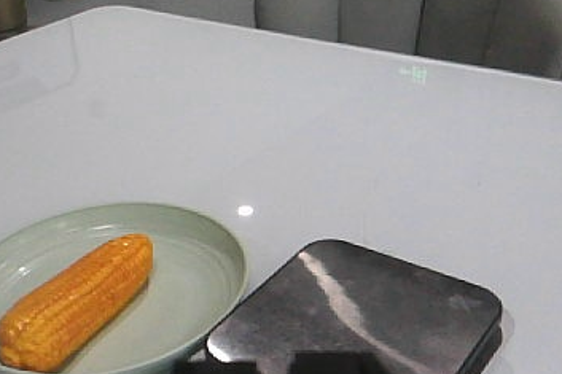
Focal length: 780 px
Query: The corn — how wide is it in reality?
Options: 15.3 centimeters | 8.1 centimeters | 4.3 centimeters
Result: 4.3 centimeters
